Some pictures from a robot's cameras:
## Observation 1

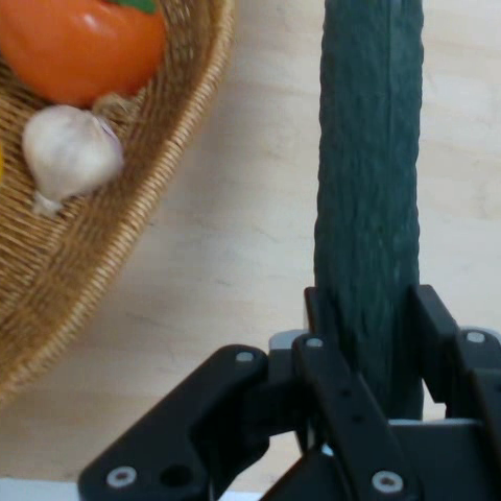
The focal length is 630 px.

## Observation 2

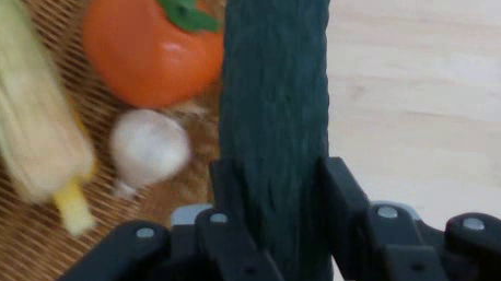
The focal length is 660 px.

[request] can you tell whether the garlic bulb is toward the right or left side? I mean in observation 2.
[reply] left
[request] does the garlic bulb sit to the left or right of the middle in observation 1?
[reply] left
